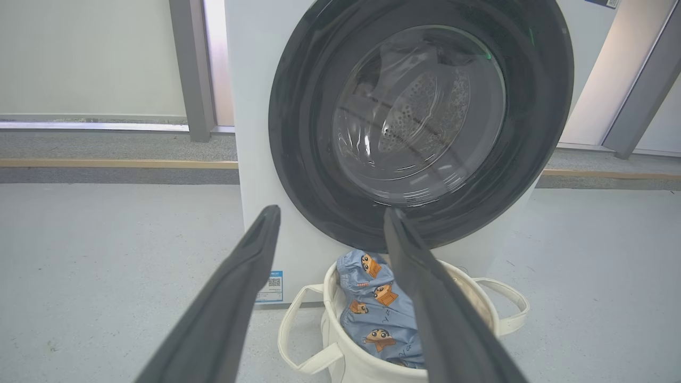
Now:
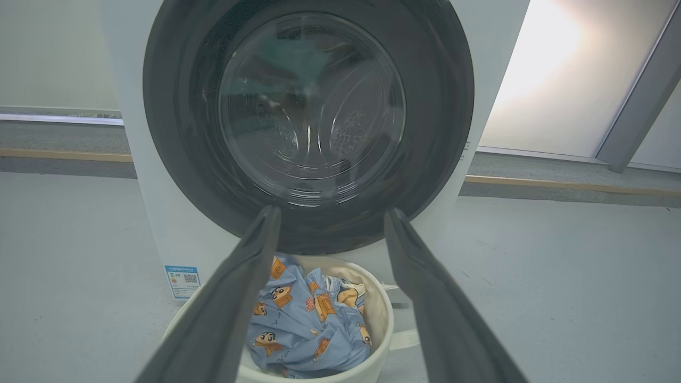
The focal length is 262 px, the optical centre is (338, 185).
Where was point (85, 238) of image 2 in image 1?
[137, 248]
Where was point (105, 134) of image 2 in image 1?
[130, 140]
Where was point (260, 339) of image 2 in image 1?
[372, 336]
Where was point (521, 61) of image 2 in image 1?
hidden
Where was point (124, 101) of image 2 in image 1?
[240, 112]
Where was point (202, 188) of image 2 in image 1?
[311, 194]
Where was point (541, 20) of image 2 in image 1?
hidden
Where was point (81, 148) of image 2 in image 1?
[108, 156]
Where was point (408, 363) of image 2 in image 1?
hidden
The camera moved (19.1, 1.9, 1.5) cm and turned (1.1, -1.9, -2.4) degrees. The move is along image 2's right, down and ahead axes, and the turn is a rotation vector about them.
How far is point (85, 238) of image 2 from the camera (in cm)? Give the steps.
In image 1: (137, 248)
Lens distortion: too large to triangulate
Estimated depth: about 78.2 cm
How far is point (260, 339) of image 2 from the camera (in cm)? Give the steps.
In image 1: (372, 336)
Lens distortion: small
Corrected for the turn = (372, 336) rotated by (-1.1, 1.9, 2.4) degrees = (375, 345)
Disparity in x = 375 - 260 = 115 px
Pixels from centre = 375 - 338 = 37 px
Depth = (focal length * move right - pixels from centre * move ahead) / disparity = (262 * 19.1 - 37 * 1.5) / 115 = (5004.2 - 55.5) / 115 = 4948.7 / 115 = 43.0 cm
